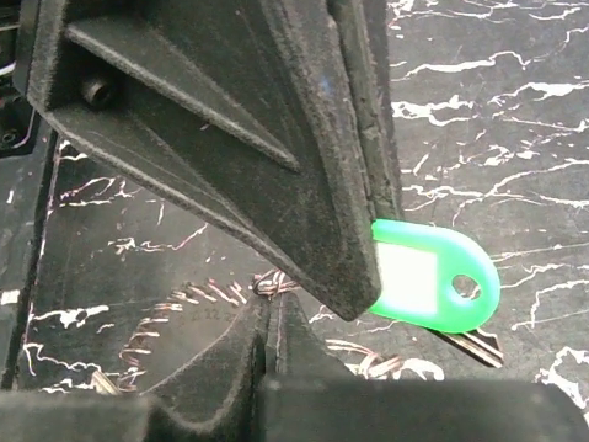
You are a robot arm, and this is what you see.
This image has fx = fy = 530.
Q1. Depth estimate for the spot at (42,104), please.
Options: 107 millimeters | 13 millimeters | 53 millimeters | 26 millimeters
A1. 107 millimeters

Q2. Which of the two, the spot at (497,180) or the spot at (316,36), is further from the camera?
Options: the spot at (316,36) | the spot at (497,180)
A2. the spot at (497,180)

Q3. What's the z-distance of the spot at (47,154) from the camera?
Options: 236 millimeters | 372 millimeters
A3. 372 millimeters

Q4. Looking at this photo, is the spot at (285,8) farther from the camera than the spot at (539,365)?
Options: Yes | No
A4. No

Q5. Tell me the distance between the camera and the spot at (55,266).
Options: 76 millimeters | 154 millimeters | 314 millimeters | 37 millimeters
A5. 314 millimeters

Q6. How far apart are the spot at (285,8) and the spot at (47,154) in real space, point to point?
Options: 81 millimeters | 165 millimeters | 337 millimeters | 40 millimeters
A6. 337 millimeters

